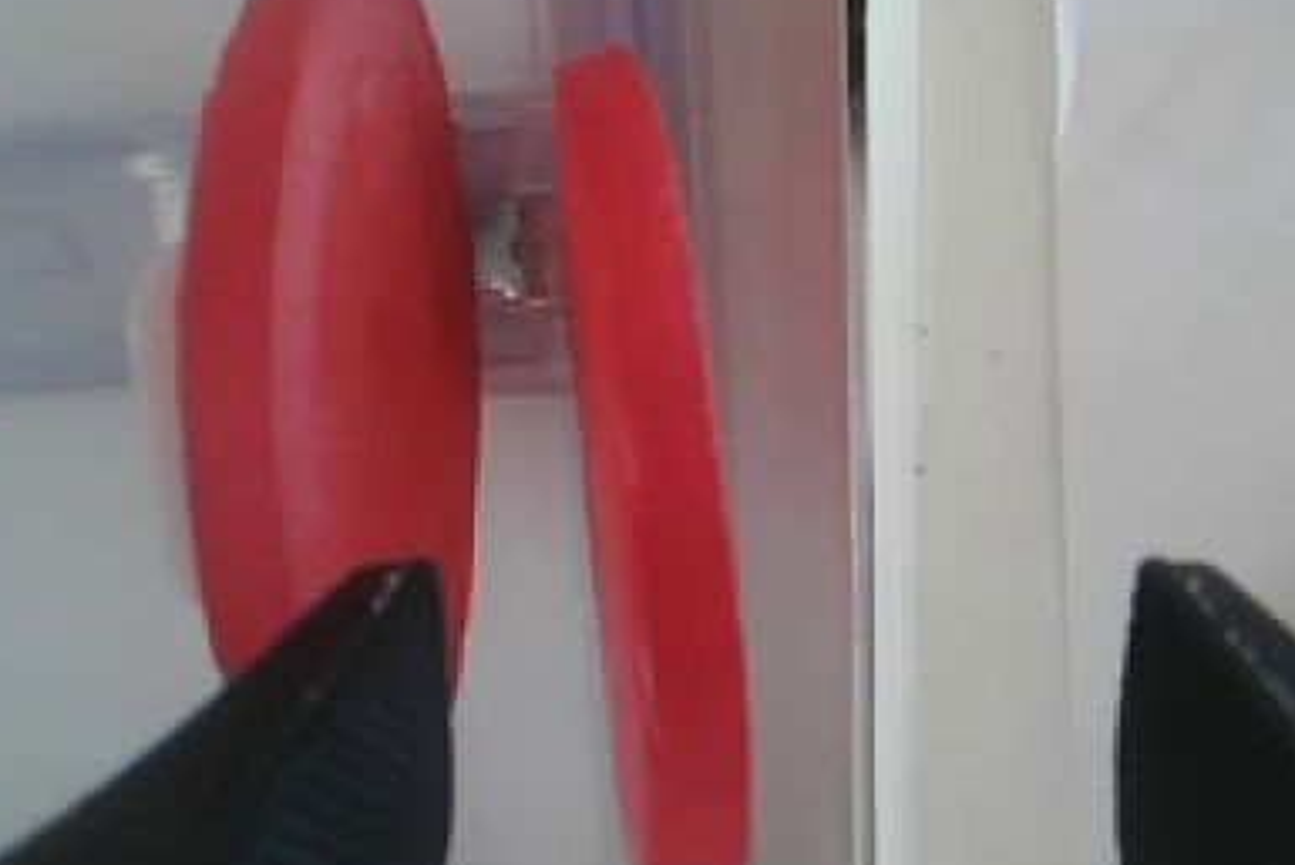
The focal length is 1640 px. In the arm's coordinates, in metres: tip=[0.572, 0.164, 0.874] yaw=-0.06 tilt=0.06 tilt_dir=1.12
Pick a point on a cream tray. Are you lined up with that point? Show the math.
Cream tray: pixel (953, 358)
Going straight down, the gripper lands at: (754, 248)
Error right in the image ≈ 0.026 m
Error up in the image ≈ -0.015 m
Image right, in the arm's axes = (cos(yaw), sin(yaw)) = (cos(-0.06), sin(-0.06)) = (0.998, -0.060)
Image up, in the arm's axes = (-sin(yaw), cos(yaw)) = (0.060, 0.998)
Move = error right × image right + error up × image up = 0.026 × (0.998, -0.060) + (-0.015) × (0.060, 0.998) = (0.025, -0.017) m
Goal = tip + move = (0.572, 0.164) + (0.025, -0.017) = (0.597, 0.147) m
Length of the move = √(0.025² + (-0.017)²) = 0.030 m
Lined up (within 0.02 m)? 0.030 ≥ 0.02, so no
